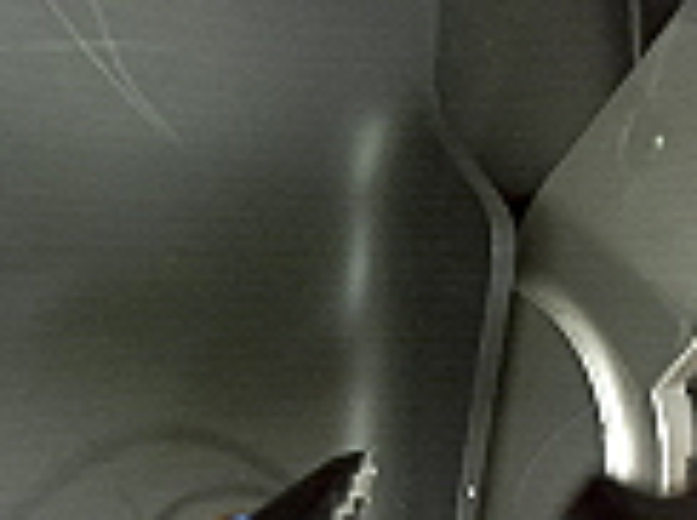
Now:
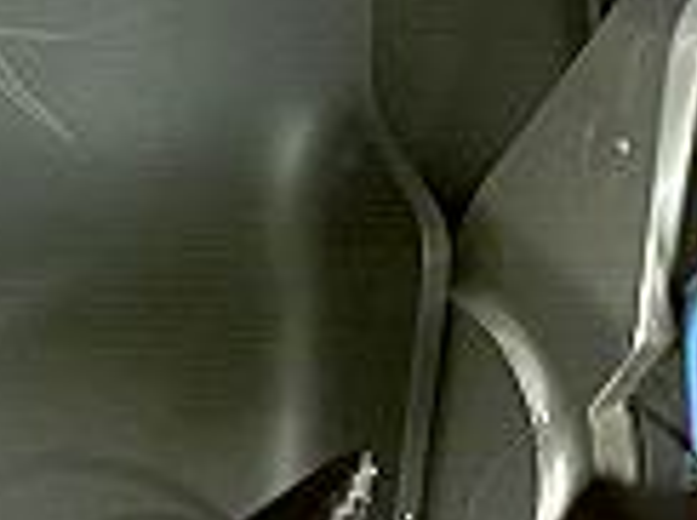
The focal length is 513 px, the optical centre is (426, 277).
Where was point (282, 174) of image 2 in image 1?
[358, 169]
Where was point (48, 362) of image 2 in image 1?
[154, 341]
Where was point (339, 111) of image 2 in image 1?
[408, 111]
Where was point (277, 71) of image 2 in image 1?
[352, 73]
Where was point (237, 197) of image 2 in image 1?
[316, 191]
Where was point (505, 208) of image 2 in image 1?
[568, 203]
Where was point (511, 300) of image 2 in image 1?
[574, 289]
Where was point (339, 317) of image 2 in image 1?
[408, 304]
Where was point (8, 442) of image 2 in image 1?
[120, 413]
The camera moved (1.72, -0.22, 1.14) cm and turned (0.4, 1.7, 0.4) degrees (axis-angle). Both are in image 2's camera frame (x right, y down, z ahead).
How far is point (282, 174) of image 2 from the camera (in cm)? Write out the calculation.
In image 1: (358, 169)
Lens distortion: small
Without the rotation = (358, 169) rotated by (-0.4, -1.7, -0.4) degrees = (342, 173)
Parallax in x = 342 - 282 = 60 px
Pixels from centre = 342 - 426 = -84 px
Depth = (focal length · move right - pixels from centre · move ahead) / parallax = (513 · 1.72 - (-84) · 1.14) / 60 = (882.36 - (-95.76)) / 60 = 978.12 / 60 = 16.3 cm
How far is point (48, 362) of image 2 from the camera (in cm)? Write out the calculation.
In image 1: (154, 341)
Lens distortion: small
Without the rotation = (154, 341) rotated by (-0.4, -1.7, -0.4) degrees = (134, 348)
Parallax in x = 134 - 48 = 86 px
Pixels from centre = 134 - 426 = -292 px
Depth = (focal length · move right - pixels from centre · move ahead) / parallax = (513 · 1.72 - (-292) · 1.14) / 86 = (882.36 - (-332.88)) / 86 = 1215.24 / 86 = 14.1 cm
